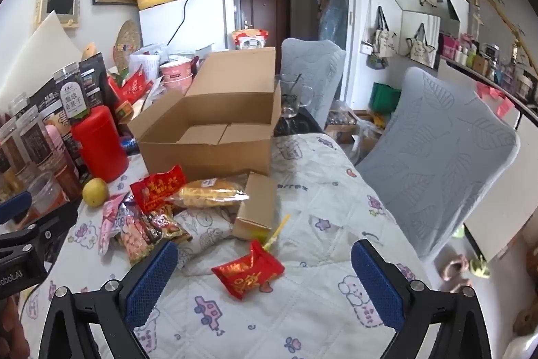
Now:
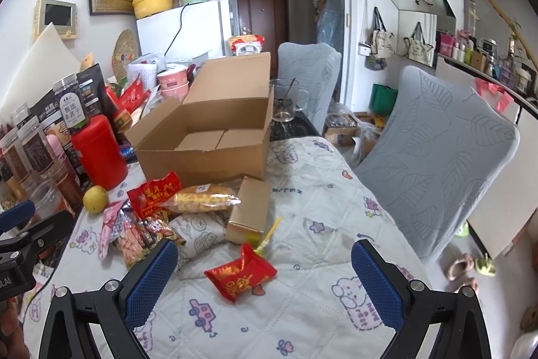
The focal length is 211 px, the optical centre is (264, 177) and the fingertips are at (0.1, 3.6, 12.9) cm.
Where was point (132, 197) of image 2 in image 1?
[135, 190]
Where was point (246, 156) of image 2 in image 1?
[251, 151]
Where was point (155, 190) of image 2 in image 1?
[159, 184]
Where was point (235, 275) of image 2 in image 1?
[243, 272]
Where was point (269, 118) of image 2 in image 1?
[276, 113]
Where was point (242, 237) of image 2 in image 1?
[249, 233]
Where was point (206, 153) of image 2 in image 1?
[211, 147]
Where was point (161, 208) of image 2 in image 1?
[165, 202]
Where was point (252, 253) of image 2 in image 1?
[260, 250]
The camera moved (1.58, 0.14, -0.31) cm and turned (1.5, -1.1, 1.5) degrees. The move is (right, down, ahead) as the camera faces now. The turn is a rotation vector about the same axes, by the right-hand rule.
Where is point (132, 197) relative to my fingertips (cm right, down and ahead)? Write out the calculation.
Same point in image 1: (135, 190)
Lens distortion: too large to triangulate
Depth ≈ 26.1 cm
Right of the camera ≈ -19.1 cm
Down from the camera ≈ 2.8 cm
Offset = (right, down, depth) - fingertips = (-19.1, 2.8, 26.1) - (0.1, 3.6, 12.9) = (-19.2, -0.8, 13.2) cm
Would closing now pinch that exact spot? no
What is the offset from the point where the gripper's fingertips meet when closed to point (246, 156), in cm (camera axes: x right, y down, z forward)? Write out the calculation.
Same point in image 1: (251, 151)
Lens distortion: small
Without the rotation = (251, 151) rotated by (-1.5, 1.1, -1.5) degrees = (254, 157)
Disparity in x = 254 - 246 = 8 px, too small to triangulate
Depth ≈ 31.4 cm
Right of the camera = (x - centre x) × depth / focal length = (246 - 264) × 31.4 / 211 = -2.7 cm
Down from the camera = (y - centre y) × depth / focal length = (156 - 177) × 31.4 / 211 = -3.1 cm
Offset = (right, down, depth) - fingertips = (-2.7, -3.1, 31.4) - (0.1, 3.6, 12.9) = (-2.8, -6.7, 18.5) cm
Would closing now pinch that exact spot? no
